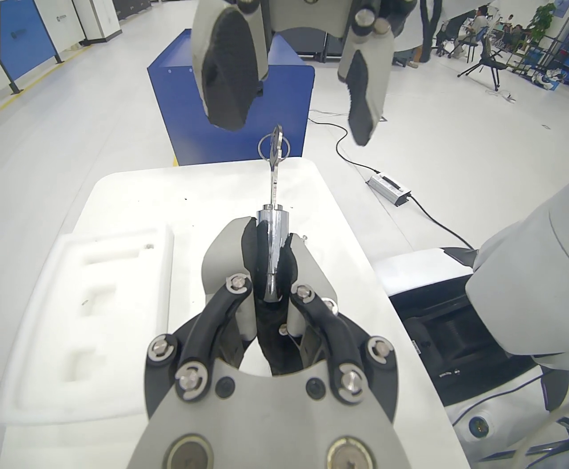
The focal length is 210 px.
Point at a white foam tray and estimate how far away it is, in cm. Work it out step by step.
Position in the image: (99, 300)
Opposite edges: (66, 422), (116, 234)
Apparent size = √((116 − 66)² + (422 − 234)²) = 195 px
True size ≈ 29.2 cm
Depth = focal length × true size ÷ apparent size = 210 × 29.2 ÷ 195 = 31.4 cm
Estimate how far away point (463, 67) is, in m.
3.757
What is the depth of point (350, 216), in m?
1.348
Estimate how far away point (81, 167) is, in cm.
151.3
